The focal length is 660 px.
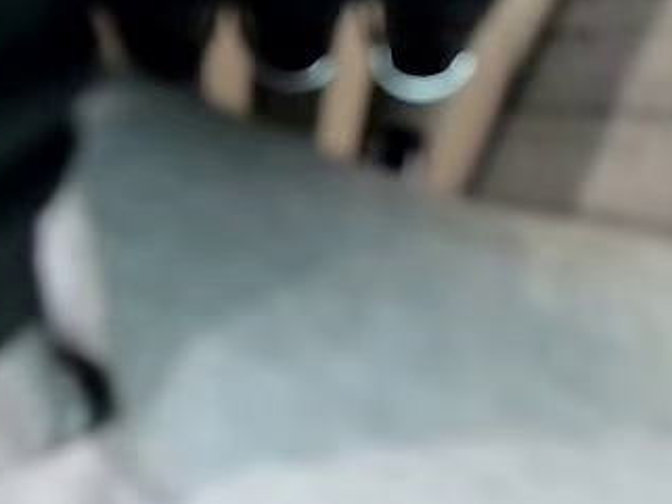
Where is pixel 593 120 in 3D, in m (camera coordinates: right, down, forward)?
(0.158, -0.080, 0.452)

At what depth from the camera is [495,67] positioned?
50.8 centimetres

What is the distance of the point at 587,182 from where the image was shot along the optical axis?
435 millimetres

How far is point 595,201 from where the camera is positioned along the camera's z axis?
0.43 meters

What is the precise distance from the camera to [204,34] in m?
0.15

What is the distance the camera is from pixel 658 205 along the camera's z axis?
40.1 cm

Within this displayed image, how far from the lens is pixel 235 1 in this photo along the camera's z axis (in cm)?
9.1

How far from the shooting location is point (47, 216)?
81 millimetres

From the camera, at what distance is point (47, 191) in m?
0.08

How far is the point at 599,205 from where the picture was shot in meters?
0.42

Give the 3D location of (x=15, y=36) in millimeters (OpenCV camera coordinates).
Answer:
(-31, -21, 63)
